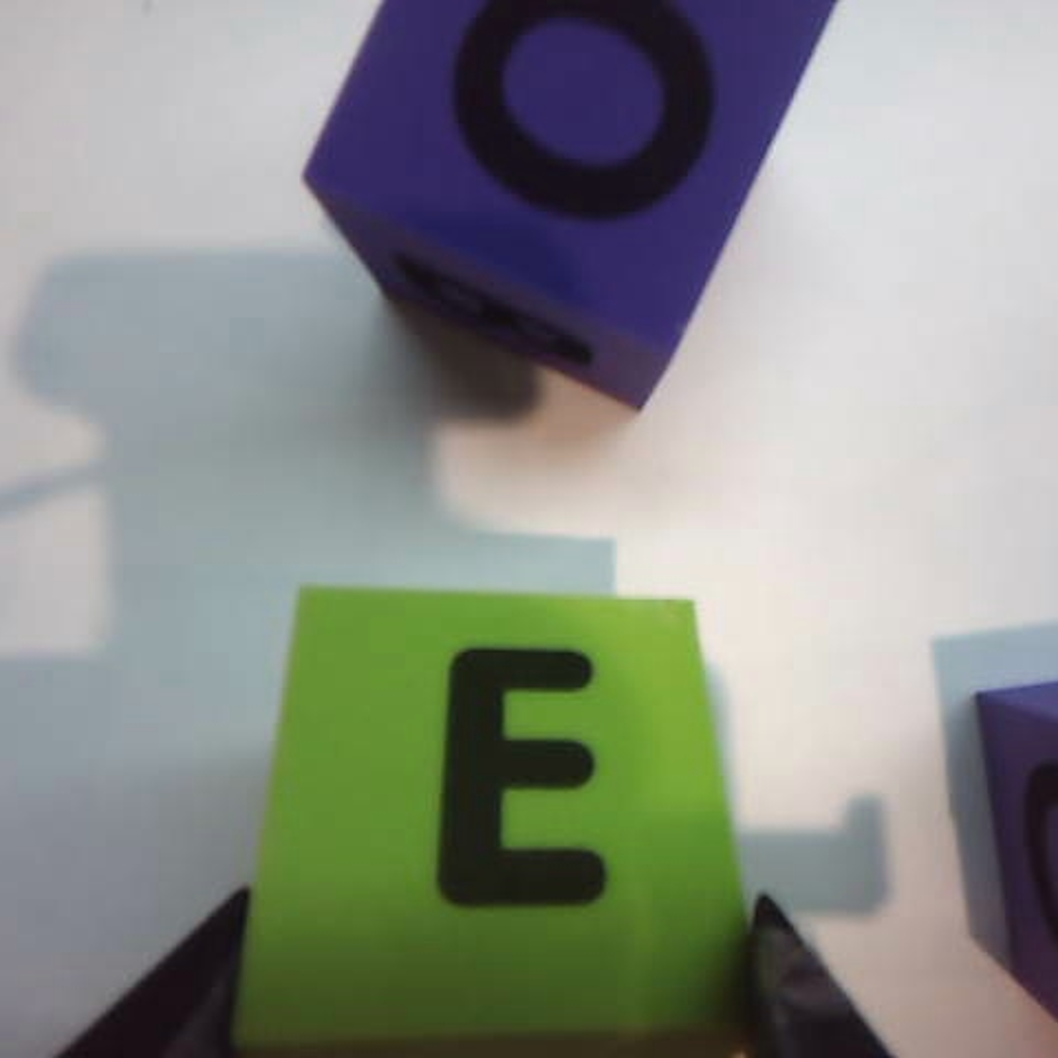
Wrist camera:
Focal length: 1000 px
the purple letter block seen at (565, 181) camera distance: 12.3 cm
